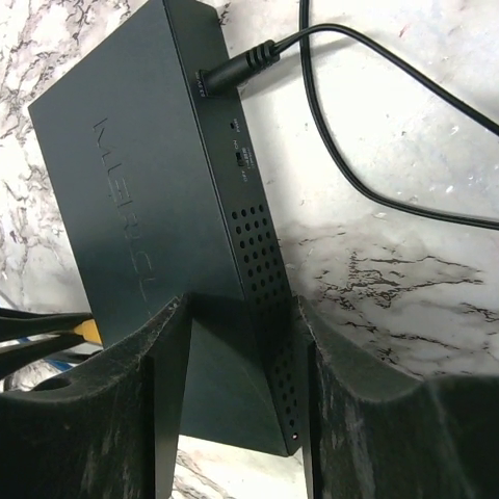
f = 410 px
To line the gripper up with the switch located at (162, 176), it needs to move 0.03 m left.
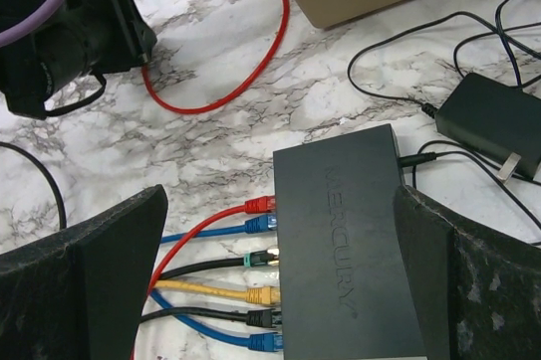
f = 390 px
To line the gripper up with the matte dark-grey rectangular switch located at (345, 261), it needs to move 0.04 m right.
